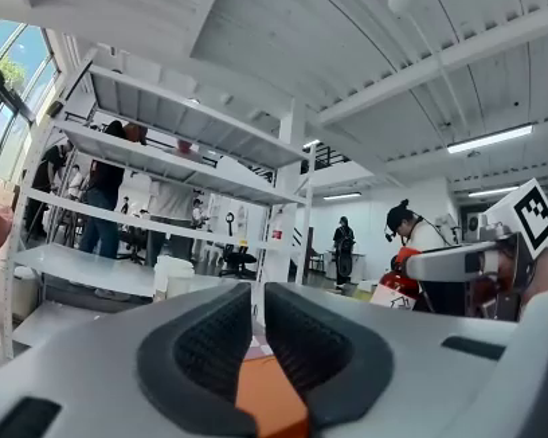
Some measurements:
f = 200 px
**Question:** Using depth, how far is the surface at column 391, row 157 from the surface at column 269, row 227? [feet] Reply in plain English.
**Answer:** Best guess: 10.0 ft.

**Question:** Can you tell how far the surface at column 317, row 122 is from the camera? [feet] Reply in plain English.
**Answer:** Depth: 8.5 ft.

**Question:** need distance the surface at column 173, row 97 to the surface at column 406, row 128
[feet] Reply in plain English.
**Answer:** Looks like 10.3 ft.

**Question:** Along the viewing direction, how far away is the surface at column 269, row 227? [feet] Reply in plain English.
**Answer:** Maybe 7.1 ft.

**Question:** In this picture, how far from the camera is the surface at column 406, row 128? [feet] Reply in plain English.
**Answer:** The camera is 8.5 ft from the surface at column 406, row 128.

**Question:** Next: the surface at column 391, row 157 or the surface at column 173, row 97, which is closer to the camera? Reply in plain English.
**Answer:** The surface at column 173, row 97, I think.

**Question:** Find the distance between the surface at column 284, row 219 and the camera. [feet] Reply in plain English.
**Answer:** Estimated at 6.7 ft.

